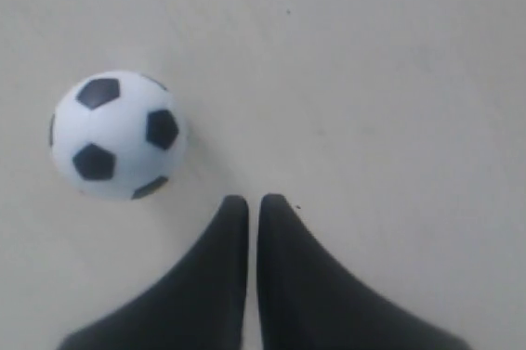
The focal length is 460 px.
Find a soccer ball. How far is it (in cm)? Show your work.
Pixel: (117, 126)
Edge pixels: (49, 134), (186, 134)
Size in pixels = 186 - 49 = 137 px
Physical size ≈ 3.3 cm
Distance from the camera = focal length × physical size / size in pixels = 460 × 3.3 / 137 = 11.1 cm
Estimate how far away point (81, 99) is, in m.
0.109
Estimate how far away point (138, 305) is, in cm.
6.5
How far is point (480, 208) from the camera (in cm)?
14.3
